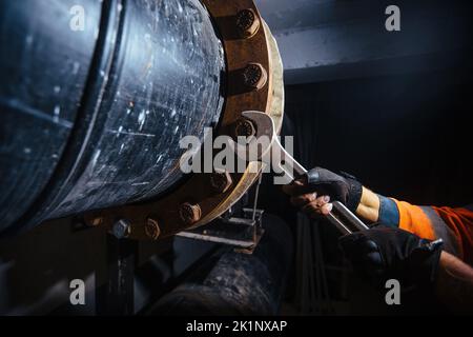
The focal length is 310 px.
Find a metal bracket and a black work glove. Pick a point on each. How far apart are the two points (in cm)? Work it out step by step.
Metal bracket: pixel (231, 231), depth ≈ 86.4 cm
Black work glove: pixel (392, 256), depth ≈ 63.5 cm
Gap across the image ≈ 33.7 cm
Depth gap = 86.4 - 63.5 = 22.9 cm
Distance = sqrt(gap across the image^2 + depth gap^2) = sqrt(33.7^2 + 22.9^2) = 40.7 cm
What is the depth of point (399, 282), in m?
0.649
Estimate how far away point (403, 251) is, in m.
0.640
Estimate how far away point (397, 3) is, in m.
0.974
